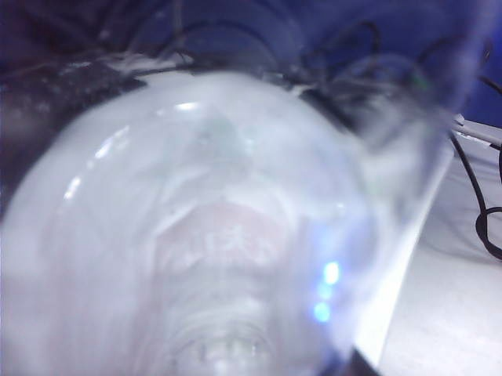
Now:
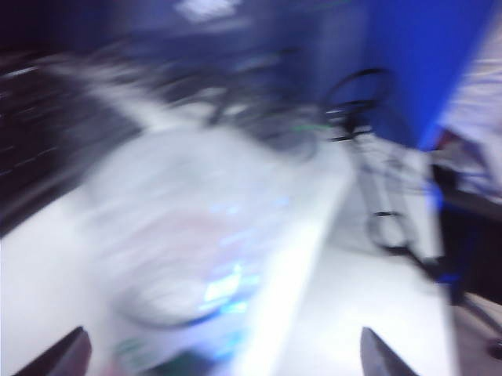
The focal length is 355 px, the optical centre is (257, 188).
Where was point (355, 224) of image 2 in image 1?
[458, 223]
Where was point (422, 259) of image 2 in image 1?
out of view
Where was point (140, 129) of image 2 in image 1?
moved
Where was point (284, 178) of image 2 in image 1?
[363, 168]
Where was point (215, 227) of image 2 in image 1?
[278, 224]
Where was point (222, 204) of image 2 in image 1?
[287, 197]
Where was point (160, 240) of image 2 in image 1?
[214, 238]
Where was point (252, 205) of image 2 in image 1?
[323, 199]
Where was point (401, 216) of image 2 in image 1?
out of view
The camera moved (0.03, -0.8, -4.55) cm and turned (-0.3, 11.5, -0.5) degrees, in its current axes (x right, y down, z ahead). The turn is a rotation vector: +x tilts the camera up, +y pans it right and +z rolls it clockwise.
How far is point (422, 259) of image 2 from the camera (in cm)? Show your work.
Match in image 1: out of view, so can't triangulate
Depth ≈ 29.9 cm
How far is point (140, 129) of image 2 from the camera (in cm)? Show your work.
Match in image 1: it moved, so can't triangulate
Depth ≈ 34.4 cm
